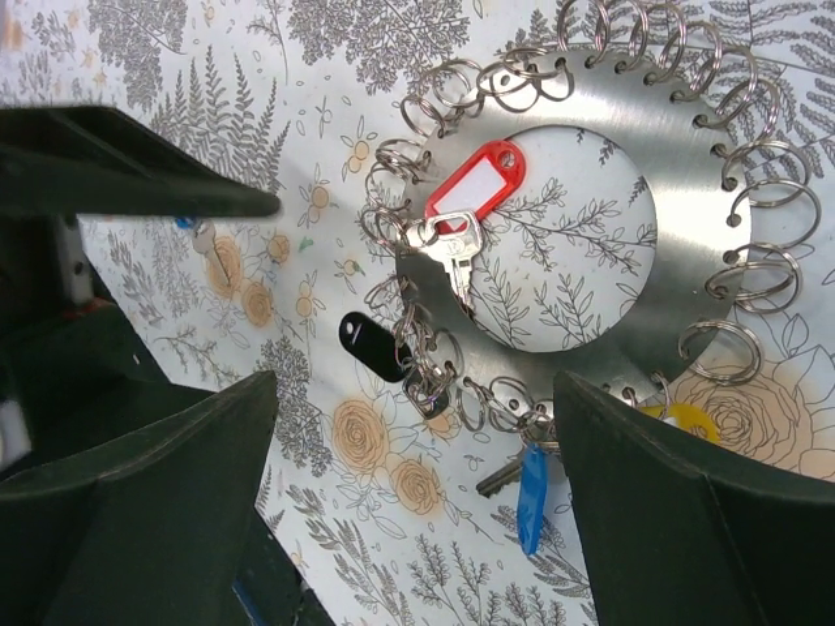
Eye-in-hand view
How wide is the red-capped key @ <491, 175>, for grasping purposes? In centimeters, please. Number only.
2
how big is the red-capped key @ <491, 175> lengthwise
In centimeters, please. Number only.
4
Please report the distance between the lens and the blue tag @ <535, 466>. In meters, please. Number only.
0.20
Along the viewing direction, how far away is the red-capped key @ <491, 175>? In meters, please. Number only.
0.21
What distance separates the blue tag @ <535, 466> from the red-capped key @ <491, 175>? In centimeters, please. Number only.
12
